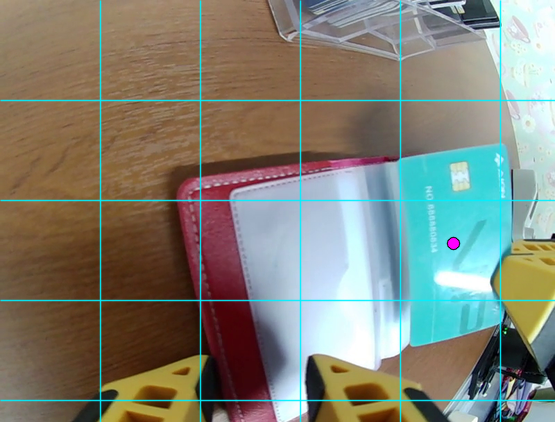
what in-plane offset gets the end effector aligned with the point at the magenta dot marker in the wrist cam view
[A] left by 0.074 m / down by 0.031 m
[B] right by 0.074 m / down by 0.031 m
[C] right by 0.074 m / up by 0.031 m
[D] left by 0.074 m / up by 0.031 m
C
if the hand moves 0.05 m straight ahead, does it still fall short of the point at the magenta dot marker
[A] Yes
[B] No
B
